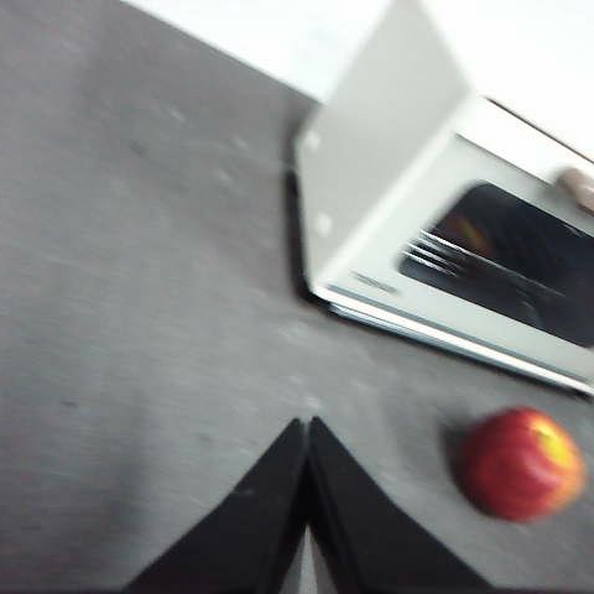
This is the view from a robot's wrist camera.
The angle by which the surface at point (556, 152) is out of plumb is 4 deg.
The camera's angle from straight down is 53 deg.
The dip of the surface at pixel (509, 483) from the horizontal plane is 81 deg.
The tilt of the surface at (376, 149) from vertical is 0 deg.
